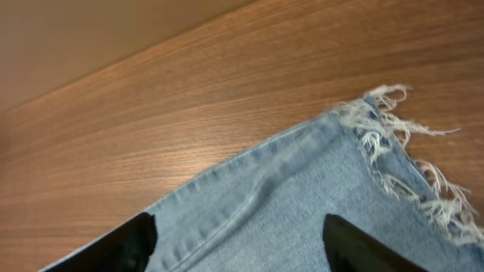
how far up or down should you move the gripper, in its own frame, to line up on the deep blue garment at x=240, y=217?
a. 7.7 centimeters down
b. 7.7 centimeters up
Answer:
a. 7.7 centimeters down
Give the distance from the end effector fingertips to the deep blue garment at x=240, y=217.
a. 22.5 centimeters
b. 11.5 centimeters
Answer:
b. 11.5 centimeters
